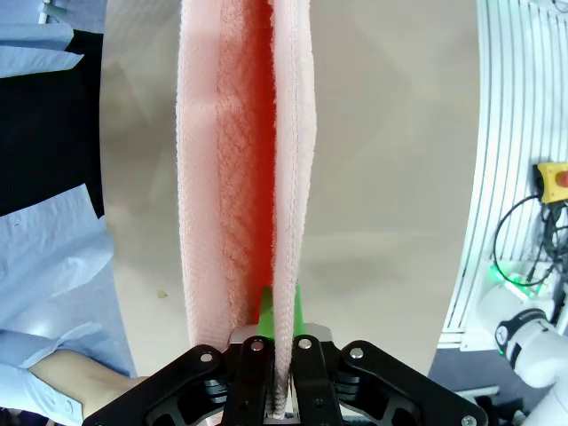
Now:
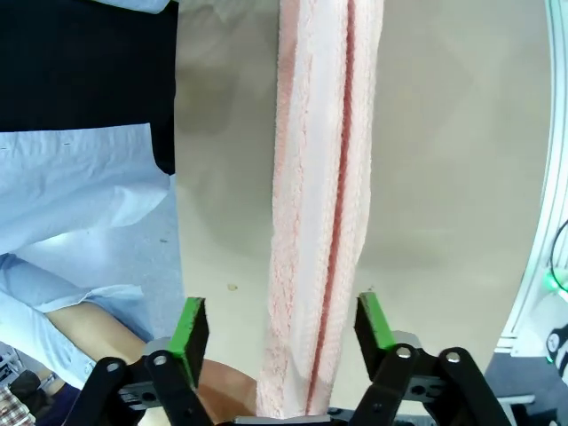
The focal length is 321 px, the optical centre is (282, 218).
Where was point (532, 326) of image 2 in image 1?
[479, 319]
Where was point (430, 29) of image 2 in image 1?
[348, 25]
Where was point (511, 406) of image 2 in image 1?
[475, 398]
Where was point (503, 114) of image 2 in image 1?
[426, 106]
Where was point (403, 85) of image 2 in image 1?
[318, 83]
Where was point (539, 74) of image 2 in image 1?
[466, 64]
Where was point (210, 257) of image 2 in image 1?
[139, 265]
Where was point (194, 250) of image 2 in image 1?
[123, 259]
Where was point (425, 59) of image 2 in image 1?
[342, 55]
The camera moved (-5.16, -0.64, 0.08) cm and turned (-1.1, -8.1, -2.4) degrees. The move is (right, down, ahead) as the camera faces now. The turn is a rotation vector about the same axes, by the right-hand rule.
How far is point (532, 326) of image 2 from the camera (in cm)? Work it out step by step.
Same point in image 1: (479, 319)
Lens distortion: too large to triangulate
Depth ≈ 55.4 cm
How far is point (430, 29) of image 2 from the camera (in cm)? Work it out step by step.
Same point in image 1: (348, 25)
Lens distortion: too large to triangulate
Depth ≈ 36.0 cm
